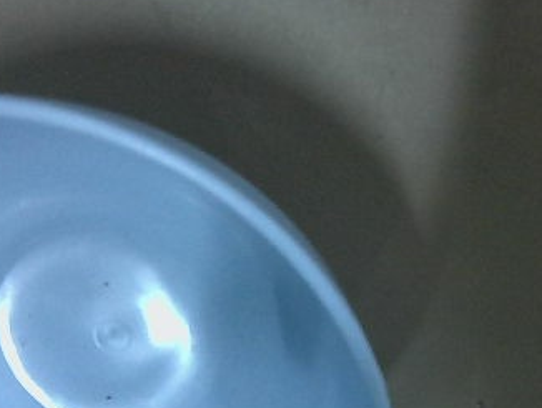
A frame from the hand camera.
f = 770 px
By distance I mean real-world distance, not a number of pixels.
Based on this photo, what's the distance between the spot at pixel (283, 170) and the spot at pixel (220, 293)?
3 cm
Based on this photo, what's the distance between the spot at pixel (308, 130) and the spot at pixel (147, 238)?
4 cm
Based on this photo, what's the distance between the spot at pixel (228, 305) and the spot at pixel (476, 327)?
6 cm
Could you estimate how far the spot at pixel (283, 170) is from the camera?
18 cm
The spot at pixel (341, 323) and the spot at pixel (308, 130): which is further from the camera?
the spot at pixel (308, 130)
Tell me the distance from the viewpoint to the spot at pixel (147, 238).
18 cm
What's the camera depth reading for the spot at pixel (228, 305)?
18 cm
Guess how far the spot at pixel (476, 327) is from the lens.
19 cm
